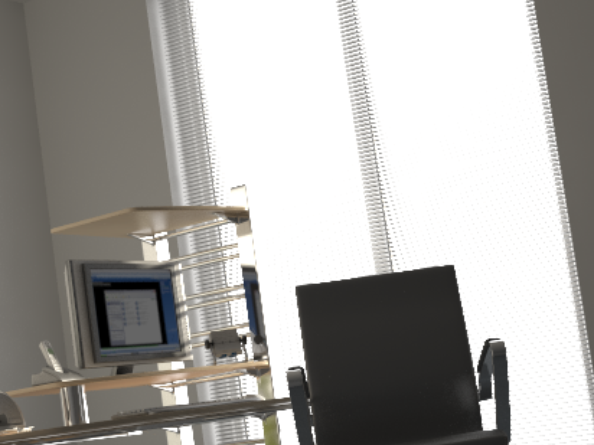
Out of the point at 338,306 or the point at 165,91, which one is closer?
the point at 338,306

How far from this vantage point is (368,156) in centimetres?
568

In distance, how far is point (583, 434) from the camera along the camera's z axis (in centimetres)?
503

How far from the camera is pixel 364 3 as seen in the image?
227 inches

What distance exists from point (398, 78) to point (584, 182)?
1032mm

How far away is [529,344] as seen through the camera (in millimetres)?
5312

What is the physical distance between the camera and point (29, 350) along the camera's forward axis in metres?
6.40

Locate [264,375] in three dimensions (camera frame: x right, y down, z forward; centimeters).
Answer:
(-12, 57, 481)

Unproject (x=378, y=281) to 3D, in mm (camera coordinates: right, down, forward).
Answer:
(244, 177, 3824)

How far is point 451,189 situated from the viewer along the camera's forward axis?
5.57m

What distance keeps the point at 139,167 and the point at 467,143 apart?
1.72 metres

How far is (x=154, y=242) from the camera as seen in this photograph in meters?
5.15

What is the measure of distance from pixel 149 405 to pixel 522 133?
7.43 feet

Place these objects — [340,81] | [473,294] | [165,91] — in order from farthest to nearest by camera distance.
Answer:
1. [165,91]
2. [340,81]
3. [473,294]

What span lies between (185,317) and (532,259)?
144 cm

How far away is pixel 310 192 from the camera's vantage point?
19.7 feet

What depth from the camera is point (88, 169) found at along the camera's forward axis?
6.56 metres

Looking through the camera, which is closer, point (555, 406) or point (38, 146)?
point (555, 406)

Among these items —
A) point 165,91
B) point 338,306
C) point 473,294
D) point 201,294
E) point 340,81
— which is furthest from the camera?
point 165,91

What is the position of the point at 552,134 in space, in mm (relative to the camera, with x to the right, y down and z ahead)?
(1066, -369, 5276)

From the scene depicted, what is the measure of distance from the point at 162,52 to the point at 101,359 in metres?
2.33

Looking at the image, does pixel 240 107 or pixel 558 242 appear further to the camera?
pixel 240 107

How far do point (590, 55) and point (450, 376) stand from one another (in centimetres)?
190
